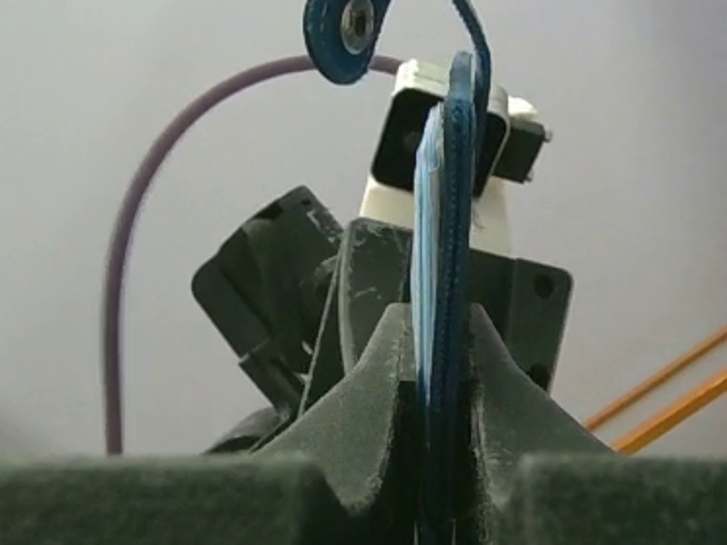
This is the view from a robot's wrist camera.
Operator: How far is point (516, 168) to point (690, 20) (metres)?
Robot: 0.471 metres
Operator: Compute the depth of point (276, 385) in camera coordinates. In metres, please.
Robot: 0.332 metres
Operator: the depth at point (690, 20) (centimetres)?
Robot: 63.8 centimetres
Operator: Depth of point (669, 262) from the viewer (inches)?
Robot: 25.1 inches
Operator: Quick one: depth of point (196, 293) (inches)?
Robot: 13.5 inches
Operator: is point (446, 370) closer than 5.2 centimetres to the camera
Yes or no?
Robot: No
